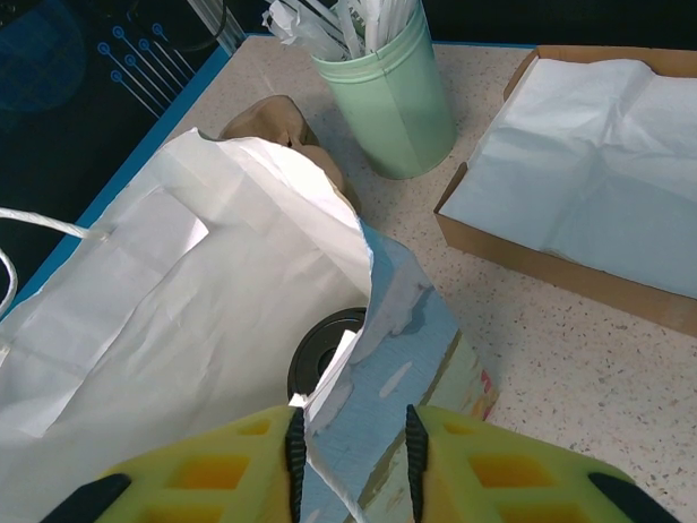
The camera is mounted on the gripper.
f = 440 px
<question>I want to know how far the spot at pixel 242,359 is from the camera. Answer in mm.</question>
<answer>295 millimetres</answer>
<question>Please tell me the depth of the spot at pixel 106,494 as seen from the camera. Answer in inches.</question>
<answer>2.3 inches</answer>
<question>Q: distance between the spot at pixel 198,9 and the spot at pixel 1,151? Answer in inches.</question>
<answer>15.8 inches</answer>
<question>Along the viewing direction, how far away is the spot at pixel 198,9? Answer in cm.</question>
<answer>78.3 centimetres</answer>
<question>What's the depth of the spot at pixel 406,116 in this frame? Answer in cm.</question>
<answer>41.6 centimetres</answer>
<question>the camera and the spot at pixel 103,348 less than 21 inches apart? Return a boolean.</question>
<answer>True</answer>
